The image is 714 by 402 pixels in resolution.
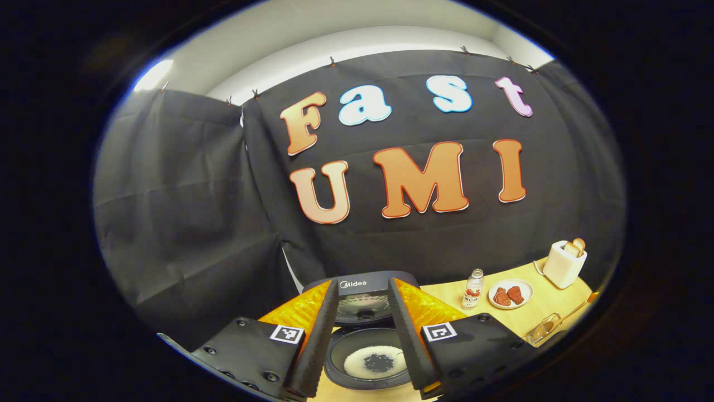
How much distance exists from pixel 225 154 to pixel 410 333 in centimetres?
106.3

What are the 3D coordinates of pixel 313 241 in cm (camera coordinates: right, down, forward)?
(-25.4, 26.5, 99.9)

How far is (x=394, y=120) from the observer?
655 mm

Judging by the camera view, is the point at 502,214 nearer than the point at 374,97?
Yes

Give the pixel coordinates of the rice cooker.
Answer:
(368, 357)

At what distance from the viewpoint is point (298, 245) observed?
100.8cm

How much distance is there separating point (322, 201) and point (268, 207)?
38.6cm

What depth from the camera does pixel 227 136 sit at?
75.7 centimetres

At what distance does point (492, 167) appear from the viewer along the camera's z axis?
546 millimetres

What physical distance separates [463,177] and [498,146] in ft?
0.731

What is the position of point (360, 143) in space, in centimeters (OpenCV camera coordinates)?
(1.2, -28.3, 72.7)

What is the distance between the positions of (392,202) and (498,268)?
640 mm

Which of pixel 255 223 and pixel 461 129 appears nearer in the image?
pixel 461 129

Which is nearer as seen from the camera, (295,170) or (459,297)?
(459,297)

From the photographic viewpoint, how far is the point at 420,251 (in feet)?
2.432

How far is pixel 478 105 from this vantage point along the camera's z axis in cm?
51.0

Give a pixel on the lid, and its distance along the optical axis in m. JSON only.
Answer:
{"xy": [365, 296], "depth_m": 0.234}

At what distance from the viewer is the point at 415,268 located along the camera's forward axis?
767mm

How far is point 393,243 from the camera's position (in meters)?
0.780
